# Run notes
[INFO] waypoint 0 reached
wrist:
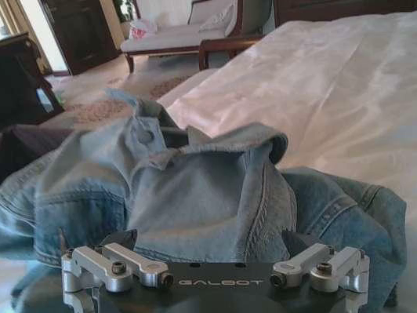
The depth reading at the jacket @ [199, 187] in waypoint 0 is twelve inches.
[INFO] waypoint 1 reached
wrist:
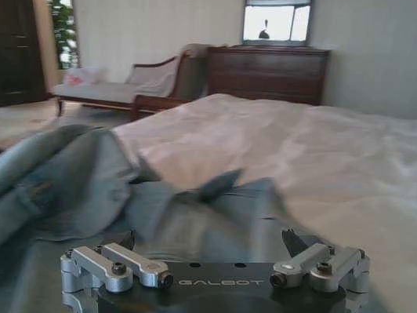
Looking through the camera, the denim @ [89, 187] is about nineteen inches away.
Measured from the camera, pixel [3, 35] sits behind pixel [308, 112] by one hundred eight inches.
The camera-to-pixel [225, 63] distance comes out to one hundred twenty-three inches.
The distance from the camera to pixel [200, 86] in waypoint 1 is one hundred forty-one inches.
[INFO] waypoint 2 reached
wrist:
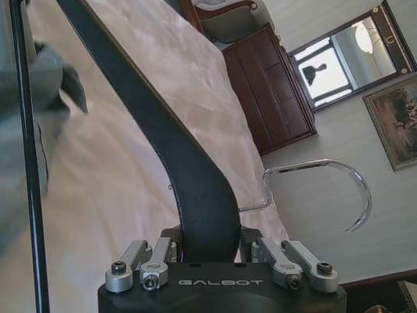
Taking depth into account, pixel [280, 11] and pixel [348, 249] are one hundred five inches apart.
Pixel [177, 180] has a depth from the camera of seven inches.
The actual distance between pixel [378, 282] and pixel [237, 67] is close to one hundred one inches.
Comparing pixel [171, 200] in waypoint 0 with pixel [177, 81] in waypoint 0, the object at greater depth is pixel [177, 81] in waypoint 0.
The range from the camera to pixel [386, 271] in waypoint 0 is twelve inches.
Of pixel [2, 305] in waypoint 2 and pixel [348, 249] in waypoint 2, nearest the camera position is pixel [2, 305] in waypoint 2.
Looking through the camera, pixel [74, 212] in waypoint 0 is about fifteen inches away.
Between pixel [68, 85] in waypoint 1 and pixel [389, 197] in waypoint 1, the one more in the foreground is pixel [389, 197] in waypoint 1.
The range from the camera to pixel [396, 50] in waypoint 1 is one hundred eighteen inches.
